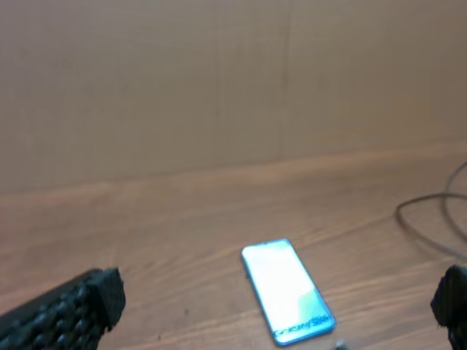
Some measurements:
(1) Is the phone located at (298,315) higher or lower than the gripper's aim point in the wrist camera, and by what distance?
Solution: down 24.4 centimeters
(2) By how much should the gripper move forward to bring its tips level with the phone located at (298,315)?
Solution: approx. 19.5 centimeters
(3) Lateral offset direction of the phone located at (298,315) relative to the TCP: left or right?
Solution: right
